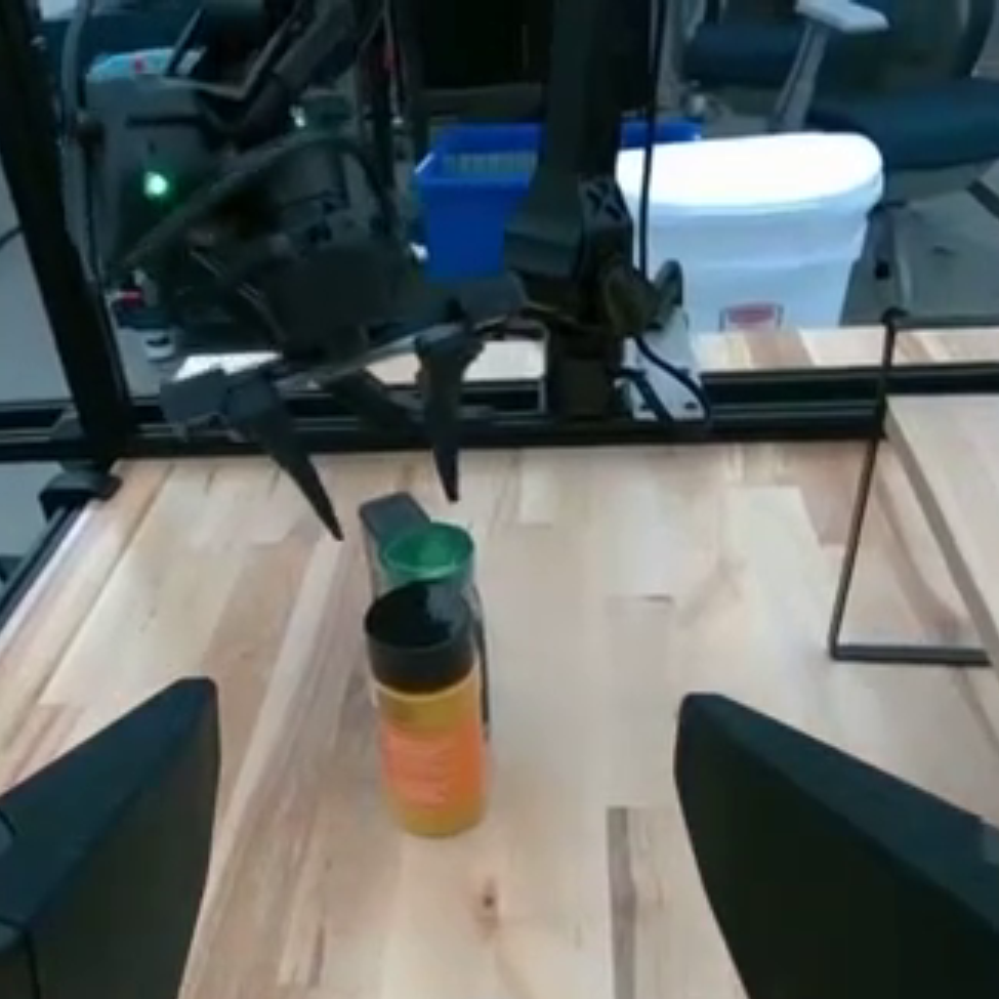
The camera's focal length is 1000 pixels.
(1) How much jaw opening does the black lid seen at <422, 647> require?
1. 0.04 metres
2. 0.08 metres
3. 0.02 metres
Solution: 1. 0.04 metres
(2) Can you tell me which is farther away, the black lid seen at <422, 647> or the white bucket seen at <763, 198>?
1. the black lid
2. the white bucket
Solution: 2. the white bucket
